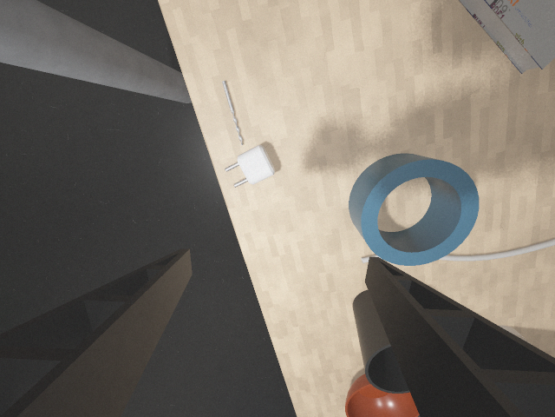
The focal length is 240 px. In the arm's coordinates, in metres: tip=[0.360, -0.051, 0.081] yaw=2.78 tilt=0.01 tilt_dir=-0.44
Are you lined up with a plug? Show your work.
Plug: pixel (253, 165)
Spot straight below the gripper: (282, 188)
Offset right in the picture ≈ -0.030 m
Offset up in the picture ≈ 0.028 m
Picture right, in the arm's axes = (cos(yaw), sin(yaw)) = (cos(2.78), sin(2.78)) = (-0.935, 0.354)
Picture up, in the arm's axes = (-sin(yaw), cos(yaw)) = (-0.354, -0.935)
Move = offset right × picture right + offset up × picture up = -0.030 × (-0.935, 0.354) + 0.028 × (-0.354, -0.935) = (0.018, -0.037) m
Goal = tip + move = (0.360, -0.051) + (0.018, -0.037) = (0.378, -0.088) m
Distance to move = √(0.018² + (-0.037)²) = 0.041 m
Lined up (within 0.02 m)? 0.041 ≥ 0.02, so no
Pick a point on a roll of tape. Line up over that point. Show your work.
Roll of tape: pixel (434, 225)
Spot straight below the gripper: (282, 188)
Offset right in the picture ≈ 0.163 m
Offset up in the picture ≈ -0.028 m
Picture right, in the arm's axes = (cos(yaw), sin(yaw)) = (cos(2.78), sin(2.78)) = (-0.935, 0.354)
Picture up, in the arm's axes = (-sin(yaw), cos(yaw)) = (-0.354, -0.935)
Move = offset right × picture right + offset up × picture up = 0.163 × (-0.935, 0.354) + (-0.028) × (-0.354, -0.935) = (-0.142, 0.084) m
Goal = tip + move = (0.360, -0.051) + (-0.142, 0.084) = (0.218, 0.033) m
Distance to move = √((-0.142)² + 0.084²) = 0.165 m
Lined up before moving (within 0.02 m)? 0.165 ≥ 0.02, so no
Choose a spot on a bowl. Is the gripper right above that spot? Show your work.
Bowl: pixel (377, 401)
Spot straight below the gripper: (282, 188)
Offset right in the picture ≈ 0.160 m
Offset up in the picture ≈ -0.334 m
Picture right, in the arm's axes = (cos(yaw), sin(yaw)) = (cos(2.78), sin(2.78)) = (-0.935, 0.354)
Picture up, in the arm's axes = (-sin(yaw), cos(yaw)) = (-0.354, -0.935)
Move = offset right × picture right + offset up × picture up = 0.160 × (-0.935, 0.354) + (-0.334) × (-0.354, -0.935) = (-0.031, 0.369) m
Goal = tip + move = (0.360, -0.051) + (-0.031, 0.369) = (0.329, 0.318) m
Distance to move = √((-0.031)² + 0.369²) = 0.370 m
Lined up (within 0.02 m)? 0.370 ≥ 0.02, so no
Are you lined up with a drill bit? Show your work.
Drill bit: pixel (231, 109)
Spot straight below the gripper: (282, 188)
Offset right in the picture ≈ -0.054 m
Offset up in the picture ≈ 0.080 m
Picture right, in the arm's axes = (cos(yaw), sin(yaw)) = (cos(2.78), sin(2.78)) = (-0.935, 0.354)
Picture up, in the arm's axes = (-sin(yaw), cos(yaw)) = (-0.354, -0.935)
Move = offset right × picture right + offset up × picture up = -0.054 × (-0.935, 0.354) + 0.080 × (-0.354, -0.935) = (0.022, -0.094) m
Goal = tip + move = (0.360, -0.051) + (0.022, -0.094) = (0.382, -0.145) m
Distance to move = √(0.022² + (-0.094)²) = 0.097 m
Lined up (within 0.02 m)? 0.097 ≥ 0.02, so no
